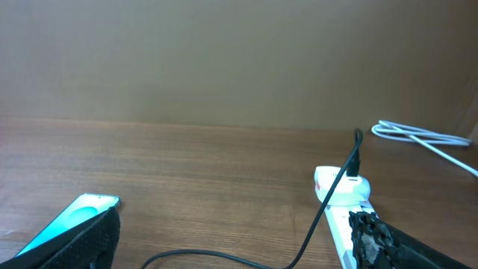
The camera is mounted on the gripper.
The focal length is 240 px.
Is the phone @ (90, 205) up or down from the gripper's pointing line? down
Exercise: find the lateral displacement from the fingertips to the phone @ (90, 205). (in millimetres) 217 millimetres left
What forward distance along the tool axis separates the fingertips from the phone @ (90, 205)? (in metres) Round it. around 0.21 metres
